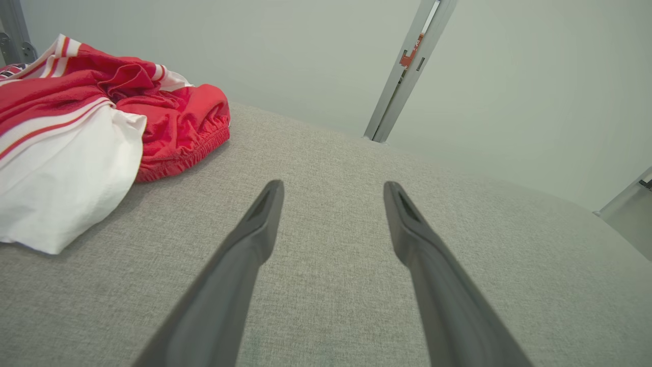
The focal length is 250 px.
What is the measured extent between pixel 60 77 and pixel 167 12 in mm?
533

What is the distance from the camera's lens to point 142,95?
0.267 metres

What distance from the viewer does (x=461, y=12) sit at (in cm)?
58.5

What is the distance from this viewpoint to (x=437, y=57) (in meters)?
0.646

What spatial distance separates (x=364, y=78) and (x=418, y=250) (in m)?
0.676

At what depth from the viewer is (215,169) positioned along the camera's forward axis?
10.49 inches

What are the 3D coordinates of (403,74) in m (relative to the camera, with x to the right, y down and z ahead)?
(0.217, -0.280, 0.682)

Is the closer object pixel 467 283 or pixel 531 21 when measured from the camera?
pixel 467 283

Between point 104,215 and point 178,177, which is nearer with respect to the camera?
point 104,215

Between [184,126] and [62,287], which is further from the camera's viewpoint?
[184,126]

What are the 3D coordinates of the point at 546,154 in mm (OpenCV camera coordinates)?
(741, -70, 803)

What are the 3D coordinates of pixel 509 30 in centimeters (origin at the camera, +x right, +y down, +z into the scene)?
(46.5, -36.4, 60.3)

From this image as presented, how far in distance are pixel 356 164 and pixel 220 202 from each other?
0.195m

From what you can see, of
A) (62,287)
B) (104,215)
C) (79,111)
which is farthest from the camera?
(79,111)

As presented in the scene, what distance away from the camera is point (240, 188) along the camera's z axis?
255 millimetres

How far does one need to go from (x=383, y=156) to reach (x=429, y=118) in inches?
16.62

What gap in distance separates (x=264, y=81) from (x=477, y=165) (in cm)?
74.0

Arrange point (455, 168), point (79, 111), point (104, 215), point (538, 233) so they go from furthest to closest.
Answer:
point (455, 168)
point (538, 233)
point (79, 111)
point (104, 215)

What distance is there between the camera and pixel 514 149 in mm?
795

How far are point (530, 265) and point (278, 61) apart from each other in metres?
0.669

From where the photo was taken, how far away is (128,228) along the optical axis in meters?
0.191

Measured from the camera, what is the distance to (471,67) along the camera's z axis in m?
0.656

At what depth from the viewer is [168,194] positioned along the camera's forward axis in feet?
0.738
